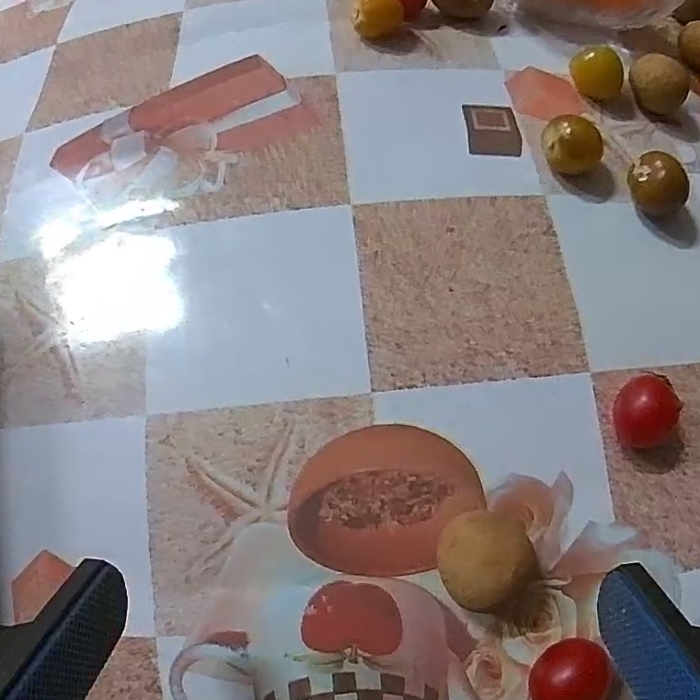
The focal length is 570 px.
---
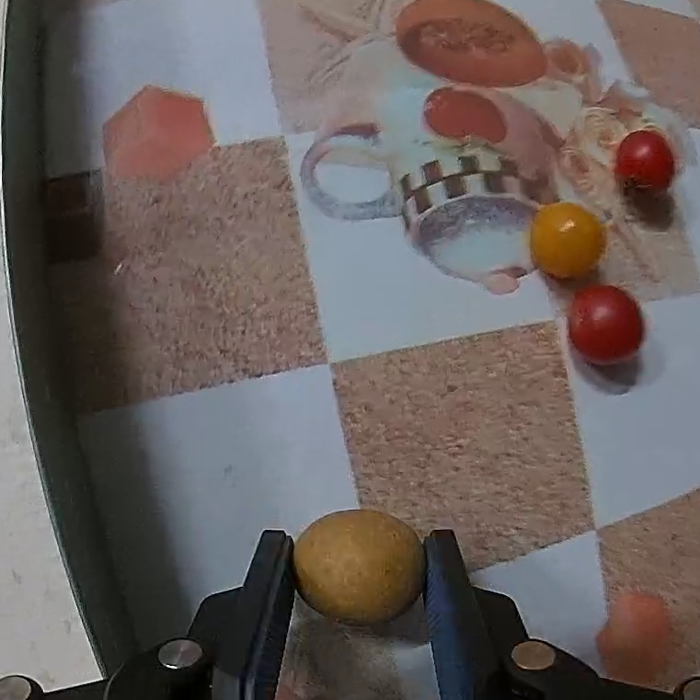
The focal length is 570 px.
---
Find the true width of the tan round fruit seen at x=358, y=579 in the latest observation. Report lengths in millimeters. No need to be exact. 26 mm.
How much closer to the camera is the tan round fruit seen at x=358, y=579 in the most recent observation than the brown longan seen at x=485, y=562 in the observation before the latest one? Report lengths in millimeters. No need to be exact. 23 mm.
